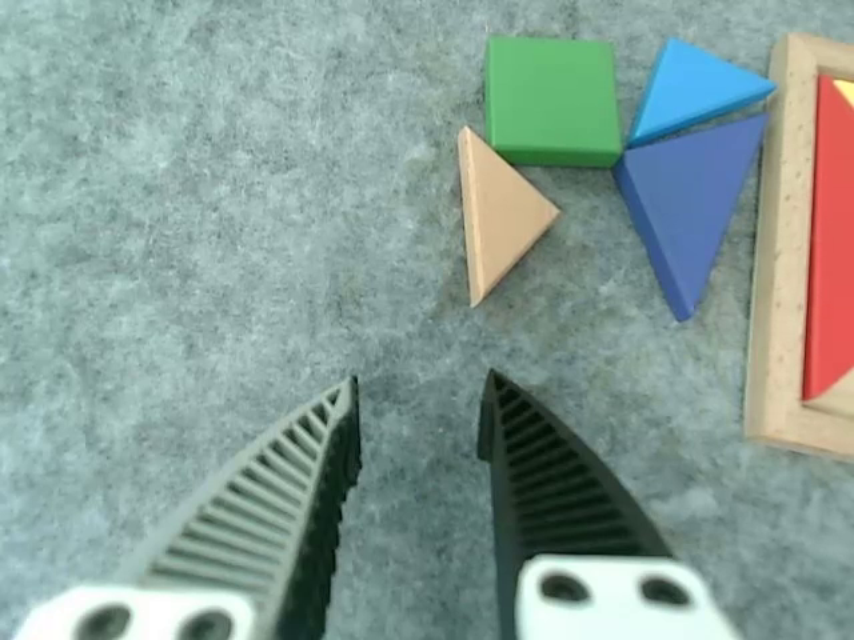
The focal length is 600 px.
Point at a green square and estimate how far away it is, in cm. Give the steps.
Position in the image: (553, 114)
Edge pixels: (486, 101), (615, 101)
Size in the image = 615 - 486 = 129 px
True size ≈ 3.5 cm
Distance = focal length × true size / size in the image = 600 × 3.5 / 129 = 16.3 cm
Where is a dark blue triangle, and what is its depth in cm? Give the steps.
Position in the image: (681, 183)
Edge pixels: (615, 177), (729, 220)
Size in the image = √((729 - 615)² + (220 - 177)²) = 122 px
True size ≈ 3.2 cm
Distance = focal length × true size / size in the image = 600 × 3.2 / 122 = 15.7 cm
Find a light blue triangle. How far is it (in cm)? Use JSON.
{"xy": [695, 87], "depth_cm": 16.8}
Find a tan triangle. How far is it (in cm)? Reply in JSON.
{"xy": [509, 214], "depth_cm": 15.3}
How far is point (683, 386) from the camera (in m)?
0.158
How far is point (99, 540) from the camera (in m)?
0.134
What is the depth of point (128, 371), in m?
0.144
